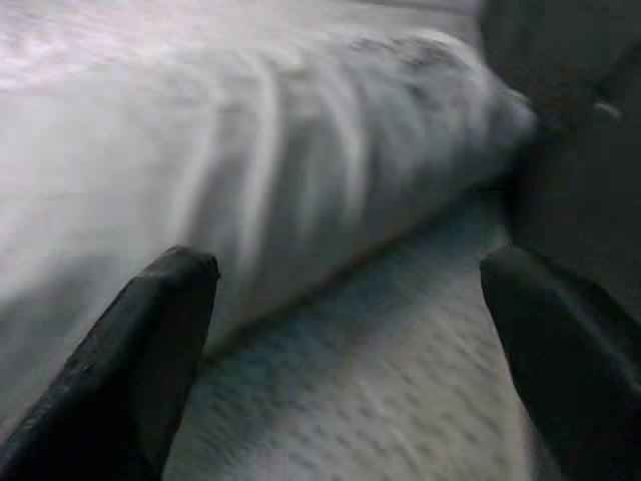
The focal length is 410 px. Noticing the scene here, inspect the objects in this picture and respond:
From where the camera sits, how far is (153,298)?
7.1 cm

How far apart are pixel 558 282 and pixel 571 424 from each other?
0.082 ft

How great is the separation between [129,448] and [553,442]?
0.076 metres

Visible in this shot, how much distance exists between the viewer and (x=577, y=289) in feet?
0.233

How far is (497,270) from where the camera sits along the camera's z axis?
94 mm

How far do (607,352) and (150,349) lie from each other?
7.3cm

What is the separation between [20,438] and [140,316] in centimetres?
2.2

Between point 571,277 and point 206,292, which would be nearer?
point 571,277

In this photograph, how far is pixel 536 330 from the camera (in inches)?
3.13

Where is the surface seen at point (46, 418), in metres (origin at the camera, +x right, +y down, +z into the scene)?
(-0.035, 0.023, 0.053)

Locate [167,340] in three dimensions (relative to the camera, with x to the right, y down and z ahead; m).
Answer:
(-0.028, 0.018, 0.074)

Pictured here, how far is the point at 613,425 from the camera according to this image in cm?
6.2

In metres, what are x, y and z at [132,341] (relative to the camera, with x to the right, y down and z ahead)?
(-0.029, 0.016, 0.064)

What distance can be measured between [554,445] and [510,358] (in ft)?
0.072

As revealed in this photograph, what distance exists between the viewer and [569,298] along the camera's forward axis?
0.070 metres

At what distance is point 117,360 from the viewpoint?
6.1 cm

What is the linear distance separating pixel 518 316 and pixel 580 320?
0.017m

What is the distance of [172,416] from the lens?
3.02 inches

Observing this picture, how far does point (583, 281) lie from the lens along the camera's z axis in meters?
0.075
